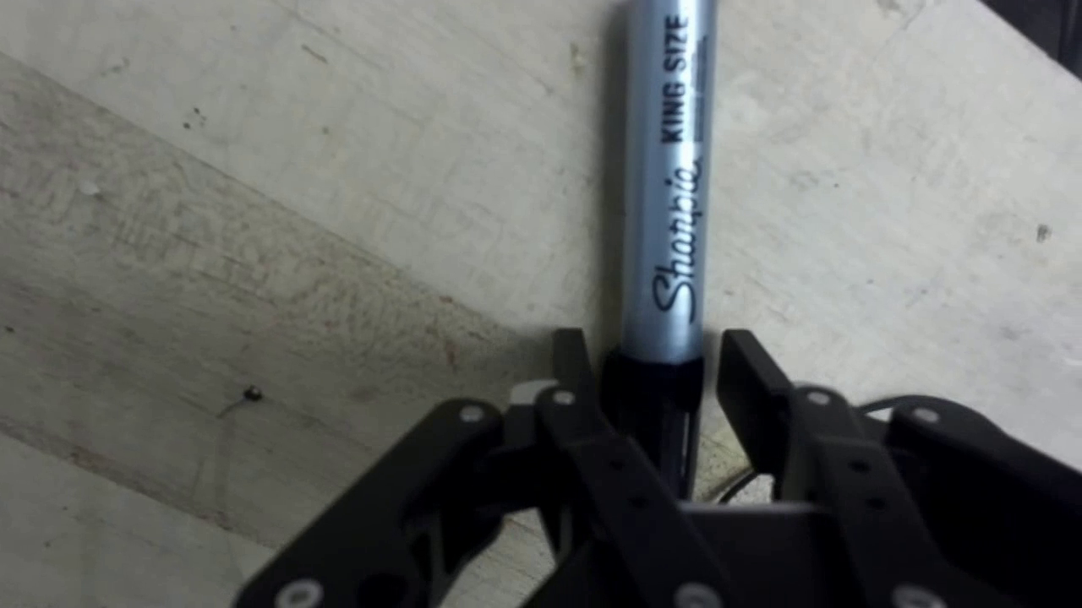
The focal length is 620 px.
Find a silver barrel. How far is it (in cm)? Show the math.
Location: (670, 32)
Edges: (626, 180), (709, 182)
Apparent size = √((709 - 626)² + (182 - 180)²) = 83 px
Real size ≈ 1.9 cm
Distance = focal length · real size / apparent size = 620 · 1.9 / 83 = 14.2 cm
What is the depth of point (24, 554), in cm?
17.6
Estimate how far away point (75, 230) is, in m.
0.156
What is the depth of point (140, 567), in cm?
18.0
